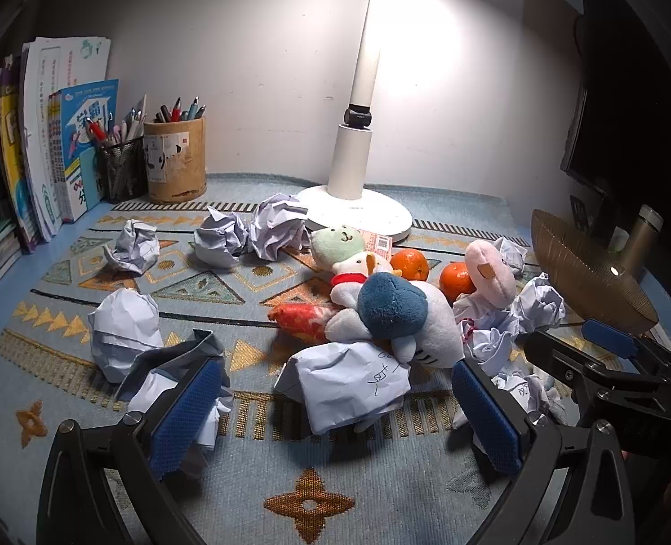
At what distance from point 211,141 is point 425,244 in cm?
36.6

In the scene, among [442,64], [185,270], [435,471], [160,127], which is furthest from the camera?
[442,64]

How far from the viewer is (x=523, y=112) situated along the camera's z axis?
0.36m

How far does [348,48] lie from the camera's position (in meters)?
0.31

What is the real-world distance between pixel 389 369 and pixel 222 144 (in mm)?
420

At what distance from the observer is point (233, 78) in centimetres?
32.6

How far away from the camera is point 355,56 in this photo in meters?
0.32

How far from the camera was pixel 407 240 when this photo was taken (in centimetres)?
34.0

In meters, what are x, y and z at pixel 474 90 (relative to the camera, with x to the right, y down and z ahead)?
(0.232, -0.306, 0.347)

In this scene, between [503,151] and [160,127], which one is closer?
[160,127]

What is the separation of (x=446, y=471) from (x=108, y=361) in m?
0.21

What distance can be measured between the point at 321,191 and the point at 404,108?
7.62 inches

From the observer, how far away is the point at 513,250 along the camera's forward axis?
0.31 meters

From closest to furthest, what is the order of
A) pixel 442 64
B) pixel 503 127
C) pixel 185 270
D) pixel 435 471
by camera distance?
pixel 435 471 < pixel 185 270 < pixel 442 64 < pixel 503 127

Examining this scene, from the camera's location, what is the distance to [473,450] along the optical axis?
13.3 centimetres

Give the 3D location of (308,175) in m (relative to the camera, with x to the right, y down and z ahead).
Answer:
(-0.044, -0.160, 0.431)

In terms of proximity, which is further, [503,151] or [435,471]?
[503,151]

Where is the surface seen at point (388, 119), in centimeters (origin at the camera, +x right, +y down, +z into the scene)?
(8.3, -24.1, 38.3)

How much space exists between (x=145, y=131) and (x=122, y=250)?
19.4cm

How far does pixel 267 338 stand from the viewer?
0.19m

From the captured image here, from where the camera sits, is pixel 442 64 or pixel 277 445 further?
pixel 442 64

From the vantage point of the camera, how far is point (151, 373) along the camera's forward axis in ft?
0.33

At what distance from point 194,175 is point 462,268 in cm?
36.4
